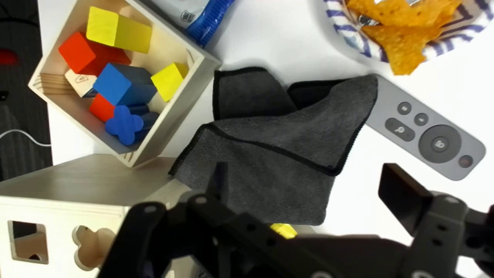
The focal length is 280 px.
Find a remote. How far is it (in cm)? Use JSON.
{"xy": [418, 129], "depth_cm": 28.1}
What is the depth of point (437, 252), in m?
0.078
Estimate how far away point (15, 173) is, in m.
1.385
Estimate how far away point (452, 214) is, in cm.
10.2
